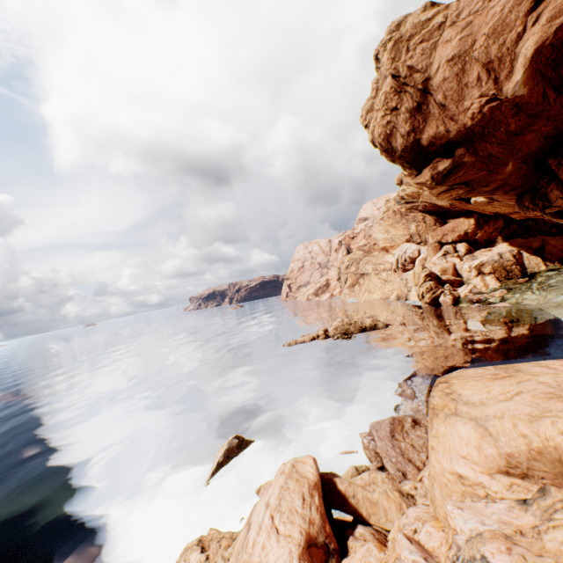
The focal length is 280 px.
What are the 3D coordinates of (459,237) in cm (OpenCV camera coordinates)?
(3763, -938, 5947)

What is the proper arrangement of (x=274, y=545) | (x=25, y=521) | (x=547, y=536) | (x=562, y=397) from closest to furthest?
(x=547, y=536) → (x=562, y=397) → (x=274, y=545) → (x=25, y=521)

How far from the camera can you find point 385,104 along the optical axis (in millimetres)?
29969

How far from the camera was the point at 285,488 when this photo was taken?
6.44 m

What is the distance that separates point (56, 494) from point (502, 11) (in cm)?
4504

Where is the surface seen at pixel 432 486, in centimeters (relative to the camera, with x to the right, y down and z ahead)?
(302, 409, 563)

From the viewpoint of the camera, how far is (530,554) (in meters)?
3.34

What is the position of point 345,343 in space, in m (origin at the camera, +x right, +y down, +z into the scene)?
(9.13, 8.88, 40.31)

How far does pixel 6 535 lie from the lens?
50.2 feet

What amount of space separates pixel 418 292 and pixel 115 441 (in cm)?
5313

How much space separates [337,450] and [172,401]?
20613mm

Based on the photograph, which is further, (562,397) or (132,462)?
(132,462)

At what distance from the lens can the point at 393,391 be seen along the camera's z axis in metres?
23.1

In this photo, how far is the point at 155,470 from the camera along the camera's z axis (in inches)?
731

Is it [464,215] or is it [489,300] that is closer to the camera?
[489,300]

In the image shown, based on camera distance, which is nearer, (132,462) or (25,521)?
(25,521)

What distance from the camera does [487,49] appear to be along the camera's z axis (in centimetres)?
2128

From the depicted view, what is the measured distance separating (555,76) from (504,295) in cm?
3663

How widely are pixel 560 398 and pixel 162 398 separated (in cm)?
3498

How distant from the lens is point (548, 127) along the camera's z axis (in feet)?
77.6

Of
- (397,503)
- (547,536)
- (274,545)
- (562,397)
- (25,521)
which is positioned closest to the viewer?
(547,536)

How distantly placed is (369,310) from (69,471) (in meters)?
56.9

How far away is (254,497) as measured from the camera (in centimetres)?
1452
